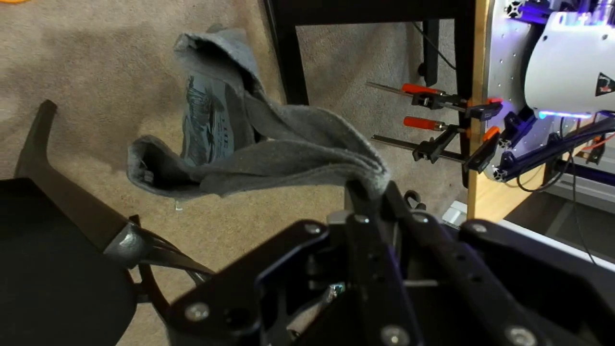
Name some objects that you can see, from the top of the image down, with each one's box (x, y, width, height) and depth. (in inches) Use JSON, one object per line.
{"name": "metal mounting plate", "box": [484, 0, 91, 180], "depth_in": 22.8}
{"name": "white robot base", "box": [524, 12, 91, 106], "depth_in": 21.7}
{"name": "red handled clamp", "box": [366, 82, 137, 39], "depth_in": 23.8}
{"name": "black office chair", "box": [0, 100, 213, 246], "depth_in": 24.0}
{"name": "black metal frame", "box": [496, 118, 119, 63], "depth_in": 26.9}

